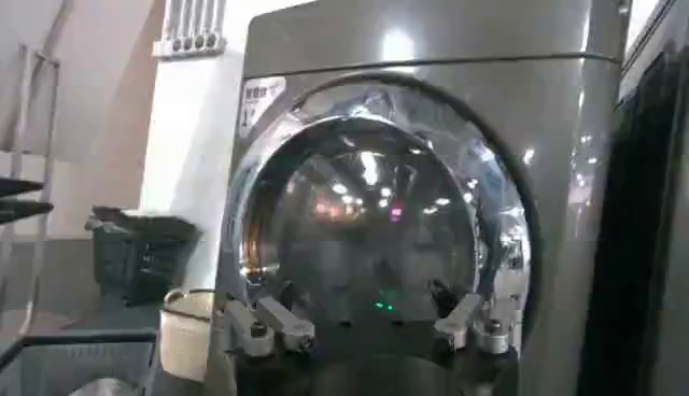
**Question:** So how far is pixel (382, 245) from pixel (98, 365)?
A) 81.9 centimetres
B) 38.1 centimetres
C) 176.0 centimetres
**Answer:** A)

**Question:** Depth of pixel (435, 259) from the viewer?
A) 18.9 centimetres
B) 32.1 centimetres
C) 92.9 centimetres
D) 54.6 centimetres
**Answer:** D)

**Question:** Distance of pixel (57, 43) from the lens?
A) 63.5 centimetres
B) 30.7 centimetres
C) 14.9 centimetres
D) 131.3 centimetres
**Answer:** D)

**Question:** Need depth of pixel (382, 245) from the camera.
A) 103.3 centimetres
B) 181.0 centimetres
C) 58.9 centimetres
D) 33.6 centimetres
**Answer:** C)

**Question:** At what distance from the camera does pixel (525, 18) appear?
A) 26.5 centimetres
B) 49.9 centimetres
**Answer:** B)

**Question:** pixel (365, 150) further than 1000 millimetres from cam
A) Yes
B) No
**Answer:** B)

